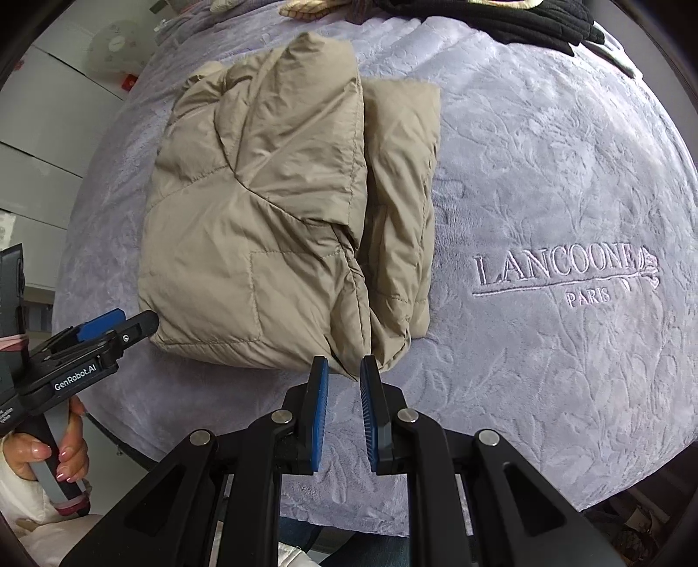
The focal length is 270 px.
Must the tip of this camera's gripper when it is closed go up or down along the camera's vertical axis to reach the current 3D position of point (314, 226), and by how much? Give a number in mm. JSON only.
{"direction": "up", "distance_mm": 76}

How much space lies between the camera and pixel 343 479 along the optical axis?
0.197 meters

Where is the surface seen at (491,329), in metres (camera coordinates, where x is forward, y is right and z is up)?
(0.202, 0.125, -0.028)

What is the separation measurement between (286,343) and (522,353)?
0.193 m

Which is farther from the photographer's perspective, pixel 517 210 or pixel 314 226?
pixel 517 210

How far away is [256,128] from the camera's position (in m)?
0.160

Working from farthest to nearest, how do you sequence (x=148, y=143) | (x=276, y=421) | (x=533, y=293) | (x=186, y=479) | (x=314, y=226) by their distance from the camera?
(x=148, y=143) → (x=533, y=293) → (x=314, y=226) → (x=276, y=421) → (x=186, y=479)

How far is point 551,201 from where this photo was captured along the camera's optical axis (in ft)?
0.668

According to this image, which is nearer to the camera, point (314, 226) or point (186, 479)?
point (186, 479)

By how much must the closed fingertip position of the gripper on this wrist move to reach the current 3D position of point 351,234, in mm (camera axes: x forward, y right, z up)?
(22, 3, 72)

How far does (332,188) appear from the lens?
148 millimetres

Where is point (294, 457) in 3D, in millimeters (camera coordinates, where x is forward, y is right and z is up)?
(63, -13, -44)

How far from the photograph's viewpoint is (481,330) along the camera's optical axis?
0.672ft

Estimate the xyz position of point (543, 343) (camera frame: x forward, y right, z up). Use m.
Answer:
(0.191, 0.180, -0.043)

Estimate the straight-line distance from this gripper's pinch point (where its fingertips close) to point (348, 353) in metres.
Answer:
0.016

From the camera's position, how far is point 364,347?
145mm

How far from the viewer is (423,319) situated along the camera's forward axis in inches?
7.62

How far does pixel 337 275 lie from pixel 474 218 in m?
0.166

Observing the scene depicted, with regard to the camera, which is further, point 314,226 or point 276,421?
point 314,226

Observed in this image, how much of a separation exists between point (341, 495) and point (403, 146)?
0.282m

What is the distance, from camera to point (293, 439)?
0.070 metres

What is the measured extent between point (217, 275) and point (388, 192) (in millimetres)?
116

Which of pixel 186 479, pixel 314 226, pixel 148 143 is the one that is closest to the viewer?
pixel 186 479

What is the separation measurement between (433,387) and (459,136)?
26.1 cm

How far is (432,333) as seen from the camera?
21.6cm

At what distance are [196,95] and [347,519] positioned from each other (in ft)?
1.497

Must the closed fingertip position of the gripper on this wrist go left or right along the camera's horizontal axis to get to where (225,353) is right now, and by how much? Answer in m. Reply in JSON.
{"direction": "left", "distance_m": 0.073}
